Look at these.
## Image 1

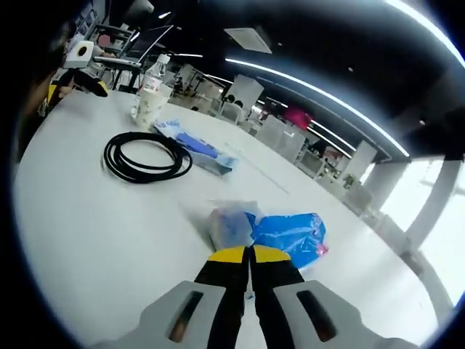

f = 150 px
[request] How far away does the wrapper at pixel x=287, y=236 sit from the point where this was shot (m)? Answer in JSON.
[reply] {"result_m": 0.15}
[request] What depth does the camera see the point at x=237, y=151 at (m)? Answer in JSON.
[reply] {"result_m": 0.51}
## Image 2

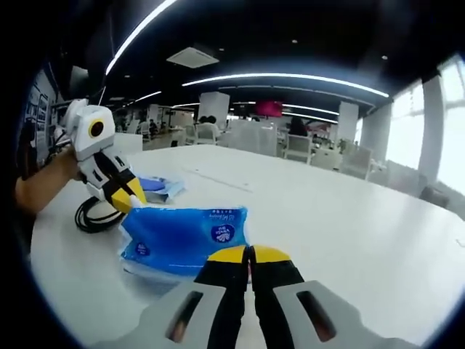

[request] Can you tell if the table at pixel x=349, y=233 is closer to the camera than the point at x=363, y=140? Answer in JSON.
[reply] {"result": true}
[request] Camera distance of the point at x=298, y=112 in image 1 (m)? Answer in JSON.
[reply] {"result_m": 3.12}
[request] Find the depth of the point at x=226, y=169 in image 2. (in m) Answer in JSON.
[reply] {"result_m": 0.60}
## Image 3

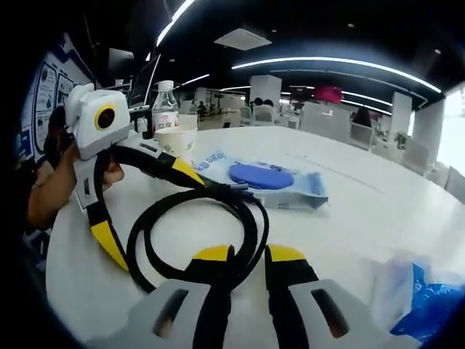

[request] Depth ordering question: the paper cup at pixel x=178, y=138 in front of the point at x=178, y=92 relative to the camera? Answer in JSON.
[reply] {"result": true}
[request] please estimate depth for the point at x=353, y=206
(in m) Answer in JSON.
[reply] {"result_m": 0.21}
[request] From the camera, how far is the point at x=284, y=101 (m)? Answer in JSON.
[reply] {"result_m": 4.44}
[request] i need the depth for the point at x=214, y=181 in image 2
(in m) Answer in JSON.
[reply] {"result_m": 0.46}
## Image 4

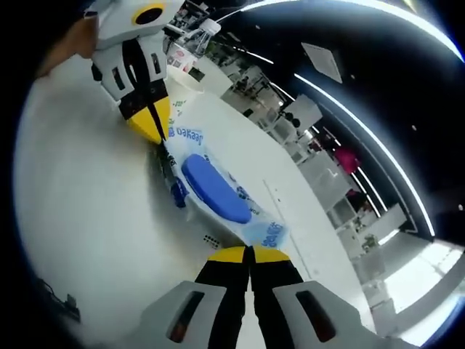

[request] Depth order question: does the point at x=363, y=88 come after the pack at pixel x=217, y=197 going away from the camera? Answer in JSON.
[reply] {"result": true}
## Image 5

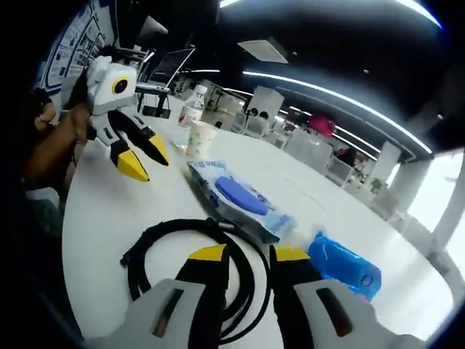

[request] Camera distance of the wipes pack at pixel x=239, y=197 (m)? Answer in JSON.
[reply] {"result_m": 0.25}
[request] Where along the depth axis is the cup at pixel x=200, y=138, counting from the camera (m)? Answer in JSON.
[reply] {"result_m": 0.34}
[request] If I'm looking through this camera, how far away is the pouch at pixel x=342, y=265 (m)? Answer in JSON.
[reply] {"result_m": 0.14}
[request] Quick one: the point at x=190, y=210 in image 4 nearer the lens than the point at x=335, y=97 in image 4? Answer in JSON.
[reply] {"result": true}
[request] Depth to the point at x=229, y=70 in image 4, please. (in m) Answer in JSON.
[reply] {"result_m": 2.18}
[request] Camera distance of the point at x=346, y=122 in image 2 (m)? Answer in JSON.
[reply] {"result_m": 4.47}
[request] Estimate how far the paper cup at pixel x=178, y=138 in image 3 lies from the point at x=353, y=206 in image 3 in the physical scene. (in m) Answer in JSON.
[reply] {"result_m": 0.30}
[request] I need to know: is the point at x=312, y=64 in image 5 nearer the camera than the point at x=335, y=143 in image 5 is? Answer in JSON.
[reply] {"result": true}
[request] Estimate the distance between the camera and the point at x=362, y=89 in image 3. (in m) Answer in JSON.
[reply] {"result_m": 3.29}
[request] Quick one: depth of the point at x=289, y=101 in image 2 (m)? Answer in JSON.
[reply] {"result_m": 4.72}
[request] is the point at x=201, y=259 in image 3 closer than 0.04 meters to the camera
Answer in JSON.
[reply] {"result": false}
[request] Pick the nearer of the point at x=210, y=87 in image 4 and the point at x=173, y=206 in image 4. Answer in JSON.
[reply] {"result": "point at x=173, y=206 in image 4"}
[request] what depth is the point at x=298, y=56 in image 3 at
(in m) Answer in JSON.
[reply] {"result_m": 3.00}
